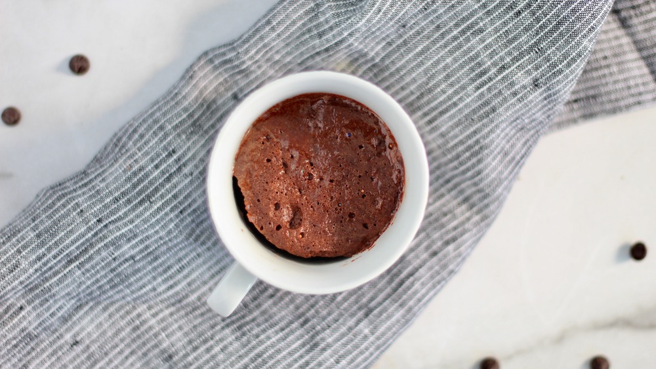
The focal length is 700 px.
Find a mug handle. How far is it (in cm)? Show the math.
Pixel: (231, 290)
Endpoints: (215, 310), (245, 269)
Size in pixels = √((245 - 215)² + (310 - 269)²) = 51 px
Actual size ≈ 2.2 cm
Depth = focal length · actual size / size in pixels = 700 · 2.2 / 51 = 30.2 cm
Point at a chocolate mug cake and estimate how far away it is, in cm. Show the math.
Pixel: (319, 175)
Endpoints: (238, 151), (399, 202)
Size in pixels = √((399 - 238)² + (202 - 151)²) = 169 px
Actual size ≈ 7.6 cm
Depth = focal length · actual size / size in pixels = 700 · 7.6 / 169 = 31.5 cm
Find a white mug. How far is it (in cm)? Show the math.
Pixel: (297, 269)
Endpoints: (216, 310), (391, 98)
Size in pixels = √((391 - 216)² + (310 - 98)²) = 275 px
Actual size ≈ 11.8 cm
Depth = focal length · actual size / size in pixels = 700 · 11.8 / 275 = 30.0 cm
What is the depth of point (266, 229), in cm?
31.7
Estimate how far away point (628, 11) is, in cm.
36.5
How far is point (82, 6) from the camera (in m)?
0.376
